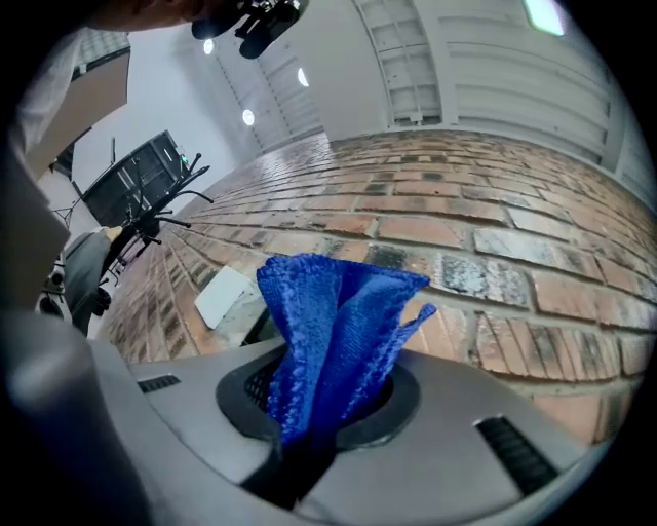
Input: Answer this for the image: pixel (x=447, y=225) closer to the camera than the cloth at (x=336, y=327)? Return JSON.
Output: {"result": false}
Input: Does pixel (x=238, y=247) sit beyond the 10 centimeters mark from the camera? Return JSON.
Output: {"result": true}
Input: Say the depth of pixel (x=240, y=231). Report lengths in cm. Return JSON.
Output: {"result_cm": 35.4}
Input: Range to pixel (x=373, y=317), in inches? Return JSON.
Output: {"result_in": 3.0}
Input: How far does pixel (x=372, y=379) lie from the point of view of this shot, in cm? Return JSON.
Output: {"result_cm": 6.2}
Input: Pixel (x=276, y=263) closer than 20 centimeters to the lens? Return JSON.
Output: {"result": true}
